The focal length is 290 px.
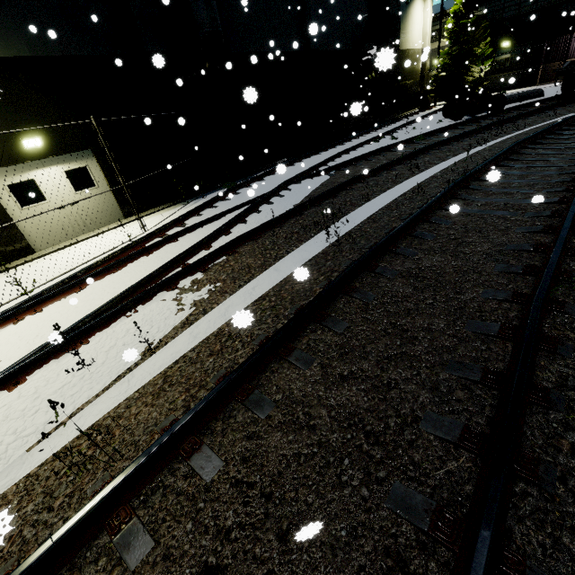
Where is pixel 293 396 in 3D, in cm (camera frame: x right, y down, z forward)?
(6, 103, 272)

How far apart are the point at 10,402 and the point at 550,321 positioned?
5.93 m

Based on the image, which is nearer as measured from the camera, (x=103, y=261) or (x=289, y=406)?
(x=289, y=406)

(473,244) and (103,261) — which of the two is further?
(103,261)

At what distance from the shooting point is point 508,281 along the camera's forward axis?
3.56 meters

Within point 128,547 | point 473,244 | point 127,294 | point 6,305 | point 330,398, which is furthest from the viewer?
point 6,305

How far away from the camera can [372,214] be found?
265 inches

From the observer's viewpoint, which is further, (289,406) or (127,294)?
(127,294)

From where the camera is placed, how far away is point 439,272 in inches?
158

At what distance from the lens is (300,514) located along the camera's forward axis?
1930 mm

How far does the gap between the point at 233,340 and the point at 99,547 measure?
2094mm

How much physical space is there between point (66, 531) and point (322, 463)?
1772mm

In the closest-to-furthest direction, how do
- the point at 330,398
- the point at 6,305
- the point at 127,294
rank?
the point at 330,398, the point at 127,294, the point at 6,305

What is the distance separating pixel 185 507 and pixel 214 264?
4123 mm

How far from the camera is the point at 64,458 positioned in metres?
2.72

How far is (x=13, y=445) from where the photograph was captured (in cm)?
290

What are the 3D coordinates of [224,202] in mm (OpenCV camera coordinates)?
(-2102, -2817, 9539)

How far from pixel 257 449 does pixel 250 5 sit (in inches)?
707

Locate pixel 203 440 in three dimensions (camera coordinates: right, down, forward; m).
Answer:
(-0.73, 1.33, 2.50)

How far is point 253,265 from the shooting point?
17.9 feet

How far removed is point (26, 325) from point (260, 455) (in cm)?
498

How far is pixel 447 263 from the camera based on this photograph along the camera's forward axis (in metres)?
4.17

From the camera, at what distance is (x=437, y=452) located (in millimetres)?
2086
